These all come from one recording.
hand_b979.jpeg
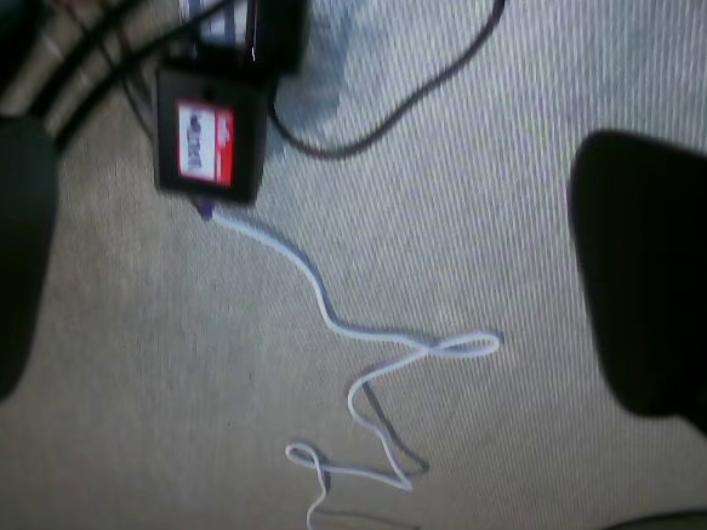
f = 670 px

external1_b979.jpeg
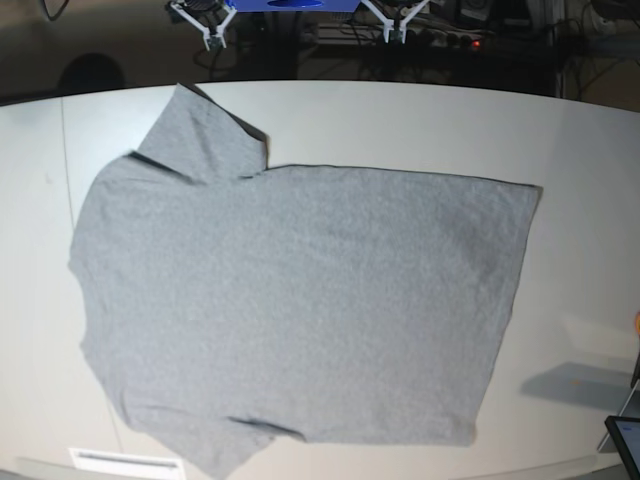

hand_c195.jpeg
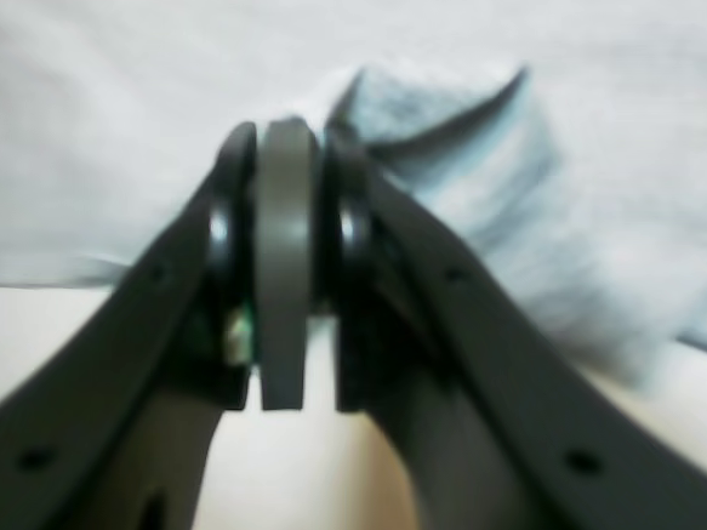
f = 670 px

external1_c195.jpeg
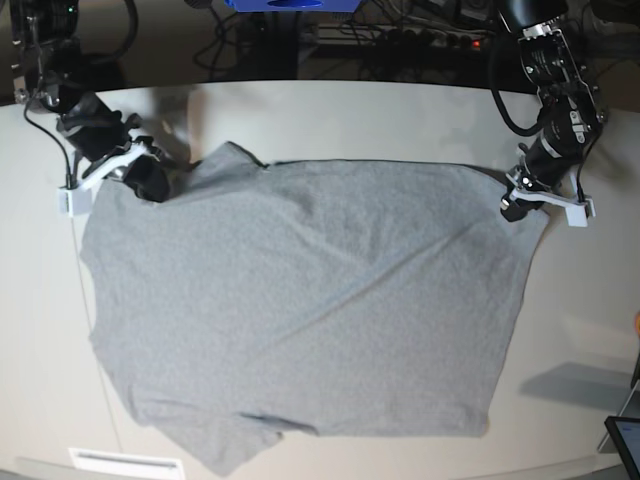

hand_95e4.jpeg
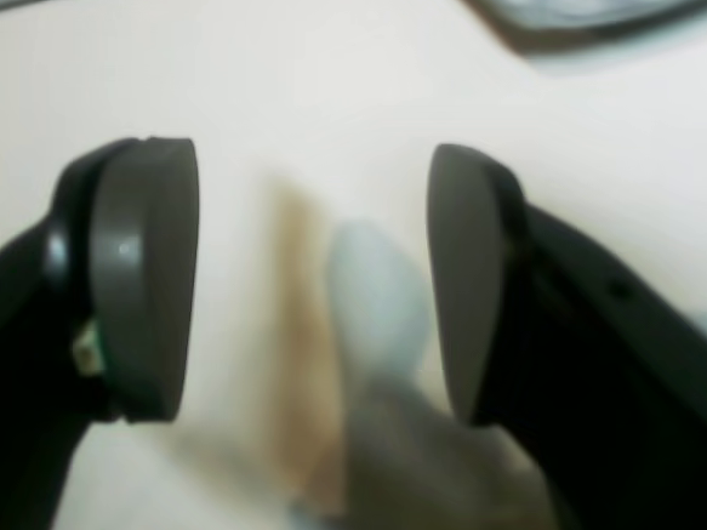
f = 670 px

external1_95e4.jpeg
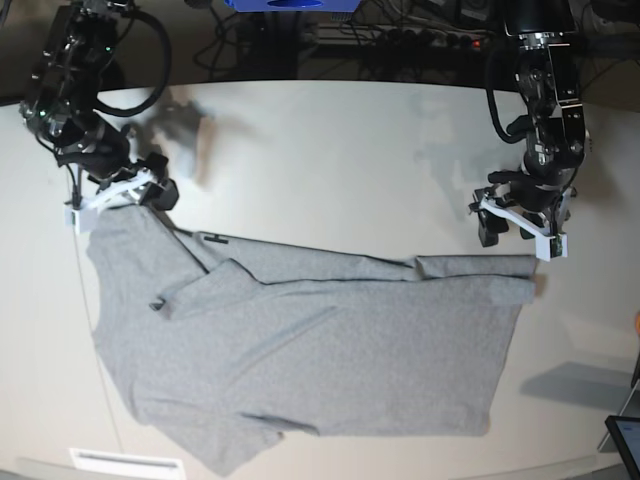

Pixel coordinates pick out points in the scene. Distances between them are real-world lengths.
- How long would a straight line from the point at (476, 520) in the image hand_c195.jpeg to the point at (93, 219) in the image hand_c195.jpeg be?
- 23.2 centimeters
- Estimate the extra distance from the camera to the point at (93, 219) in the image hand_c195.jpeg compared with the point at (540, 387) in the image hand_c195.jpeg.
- 19.7 centimeters
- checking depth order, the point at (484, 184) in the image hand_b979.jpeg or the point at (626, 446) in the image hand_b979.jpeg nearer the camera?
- The point at (484, 184) in the image hand_b979.jpeg
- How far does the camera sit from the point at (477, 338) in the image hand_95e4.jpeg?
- 9.2 centimeters
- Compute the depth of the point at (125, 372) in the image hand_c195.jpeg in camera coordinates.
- 6.8 centimeters
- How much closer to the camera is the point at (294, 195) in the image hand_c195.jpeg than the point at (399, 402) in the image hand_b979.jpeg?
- 85.8 centimeters
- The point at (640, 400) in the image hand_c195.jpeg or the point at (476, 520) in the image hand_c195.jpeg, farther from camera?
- The point at (640, 400) in the image hand_c195.jpeg
